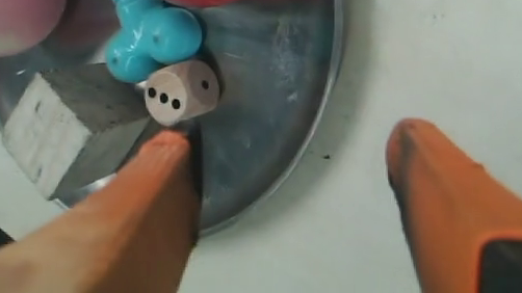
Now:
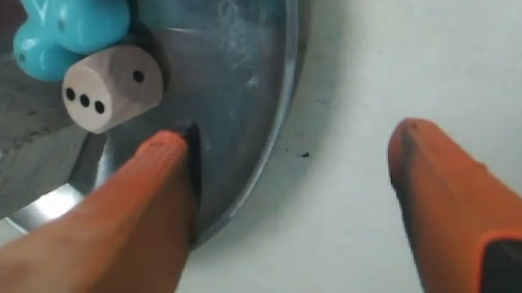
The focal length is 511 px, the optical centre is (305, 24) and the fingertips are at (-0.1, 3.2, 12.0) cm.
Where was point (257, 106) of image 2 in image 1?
[294, 115]
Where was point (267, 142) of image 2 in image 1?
[304, 141]
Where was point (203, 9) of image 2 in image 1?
[260, 40]
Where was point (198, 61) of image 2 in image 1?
[249, 78]
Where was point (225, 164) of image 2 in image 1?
[262, 160]
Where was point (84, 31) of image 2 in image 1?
[170, 46]
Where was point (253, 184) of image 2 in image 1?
[284, 178]
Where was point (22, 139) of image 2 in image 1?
[104, 125]
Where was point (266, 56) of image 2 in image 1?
[307, 78]
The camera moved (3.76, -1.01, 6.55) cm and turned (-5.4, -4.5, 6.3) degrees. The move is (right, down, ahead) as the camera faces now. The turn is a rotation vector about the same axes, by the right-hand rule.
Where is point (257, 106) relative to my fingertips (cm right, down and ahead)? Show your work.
Same point in image 1: (294, 115)
Lens distortion: small
Corrected for the turn = (294, 115) rotated by (5.4, 4.5, -6.3) degrees = (341, 65)
Disparity in x = 341 - 257 = 84 px
Pixels from centre = 341 - 305 = 36 px
Depth = (focal length · move right - pixels from centre · move ahead) / disparity = (511 · 3.76 - 36 · 6.55) / 84 = (1921.36 - 235.8) / 84 = 1685.56 / 84 = 20.1 cm
Right of the camera = (x - centre x) · depth / focal length = (257 - 305) · 20.1 / 511 = -1.9 cm
Down from the camera = (y - centre y) · depth / focal length = (106 - 24) · 20.1 / 511 = 3.2 cm
Offset = (right, down, depth) - fingertips = (-1.9, 3.2, 20.1) - (-0.1, 3.2, 12.0) = (-1.8, 0.0, 8.1) cm
Is that point where the fingertips would close? no
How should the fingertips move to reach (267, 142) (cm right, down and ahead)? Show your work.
Same point in image 1: (304, 141)
Lens distortion: small
Corrected for the turn = (304, 141) rotated by (5.4, 4.5, -6.3) degrees = (354, 89)
Disparity in x = 354 - 267 = 87 px
Pixels from centre = 354 - 305 = 49 px
Depth = (focal length · move right - pixels from centre · move ahead) / disparity = (511 · 3.76 - 49 · 6.55) / 87 = (1921.36 - 320.95) / 87 = 1600.41 / 87 = 18.4 cm
Right of the camera = (x - centre x) · depth / focal length = (267 - 305) · 18.4 / 511 = -1.4 cm
Down from the camera = (y - centre y) · depth / focal length = (142 - 24) · 18.4 / 511 = 4.2 cm
Offset = (right, down, depth) - fingertips = (-1.4, 4.2, 18.4) - (-0.1, 3.2, 12.0) = (-1.3, 1.0, 6.4) cm
Is that point where the fingertips would close? no
